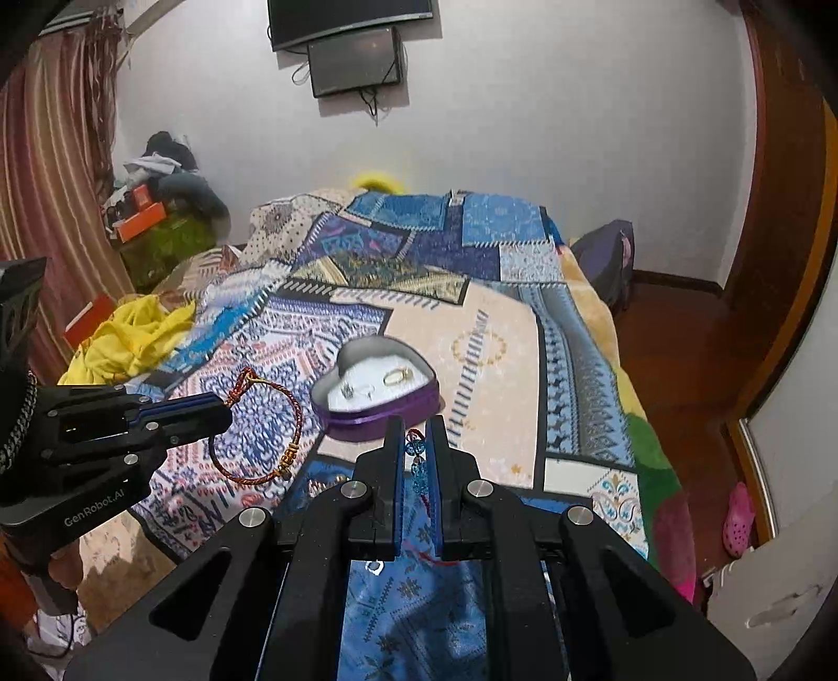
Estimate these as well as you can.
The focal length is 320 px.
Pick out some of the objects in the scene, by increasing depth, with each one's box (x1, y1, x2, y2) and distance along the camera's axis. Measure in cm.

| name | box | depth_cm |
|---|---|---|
| purple heart-shaped box | [311, 336, 440, 442] | 24.0 |
| ring | [383, 367, 413, 387] | 26.7 |
| dark backpack | [570, 220, 635, 314] | 114.6 |
| yellow cloth | [352, 172, 405, 194] | 136.6 |

